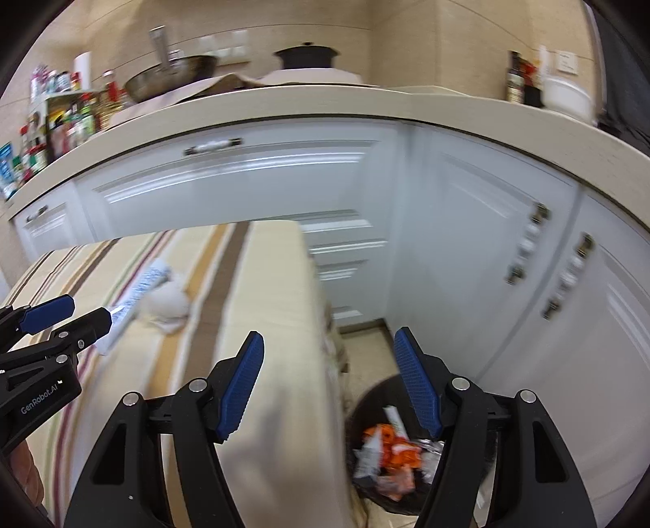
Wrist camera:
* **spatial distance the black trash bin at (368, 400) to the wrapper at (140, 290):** 37.5 cm
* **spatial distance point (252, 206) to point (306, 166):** 14.2 cm
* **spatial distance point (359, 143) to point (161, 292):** 46.1 cm
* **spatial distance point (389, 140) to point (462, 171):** 19.2 cm
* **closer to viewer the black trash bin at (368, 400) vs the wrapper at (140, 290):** the wrapper
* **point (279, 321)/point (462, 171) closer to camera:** point (279, 321)
